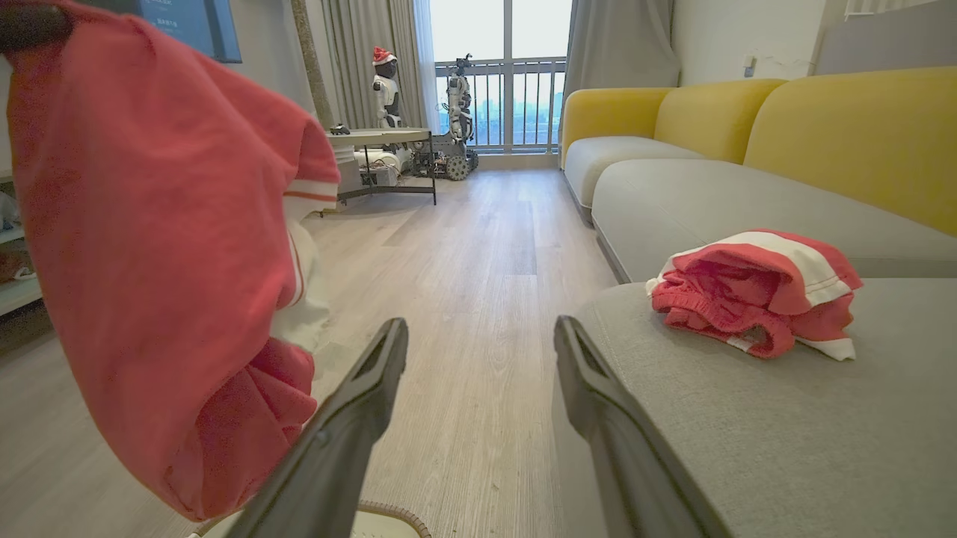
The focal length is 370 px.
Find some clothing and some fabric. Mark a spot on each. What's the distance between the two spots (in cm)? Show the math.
Clothing: at (752, 290), depth ≈ 33.8 cm
Fabric: at (855, 131), depth ≈ 100.8 cm
Difference across the image ≈ 90.8 cm
Depth difference = 100.8 - 33.8 = 67.0 cm
Distance = √(difference across the image² + depth difference²) = √(90.8² + 67.0²) = 112.8 cm
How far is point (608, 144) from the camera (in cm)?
215.6
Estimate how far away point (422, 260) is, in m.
1.614
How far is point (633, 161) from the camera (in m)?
1.573
